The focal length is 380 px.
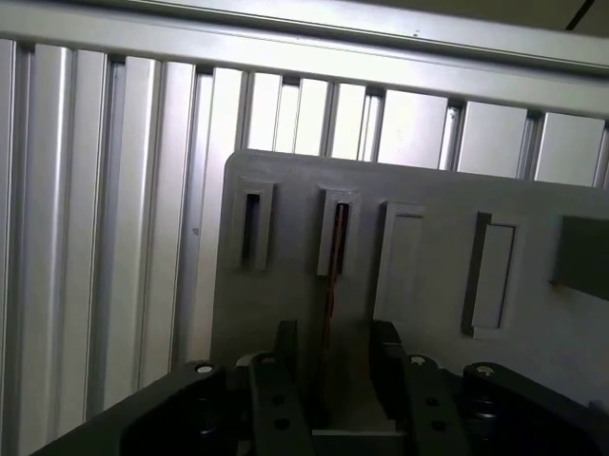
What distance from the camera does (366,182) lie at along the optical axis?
168mm

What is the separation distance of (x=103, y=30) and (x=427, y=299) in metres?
0.192

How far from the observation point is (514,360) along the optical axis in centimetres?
18.3

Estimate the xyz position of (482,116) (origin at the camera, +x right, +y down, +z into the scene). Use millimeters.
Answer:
(85, -55, 178)

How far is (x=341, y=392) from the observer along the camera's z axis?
0.590 ft

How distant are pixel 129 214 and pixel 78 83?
0.063 m

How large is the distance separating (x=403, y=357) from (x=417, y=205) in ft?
0.249

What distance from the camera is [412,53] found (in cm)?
17.8

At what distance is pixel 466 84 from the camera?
0.577 feet

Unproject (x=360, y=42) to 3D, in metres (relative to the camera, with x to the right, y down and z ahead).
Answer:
(0.026, -0.090, 0.177)

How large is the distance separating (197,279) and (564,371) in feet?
0.613

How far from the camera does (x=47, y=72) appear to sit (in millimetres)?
168

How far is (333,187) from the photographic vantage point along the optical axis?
16.7 cm

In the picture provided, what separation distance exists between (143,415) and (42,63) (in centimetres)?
16.6

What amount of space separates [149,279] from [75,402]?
73 mm

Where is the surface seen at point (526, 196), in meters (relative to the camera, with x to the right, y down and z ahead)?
(0.103, -0.017, 0.173)

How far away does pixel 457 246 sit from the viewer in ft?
0.571

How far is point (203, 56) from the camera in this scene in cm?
16.9
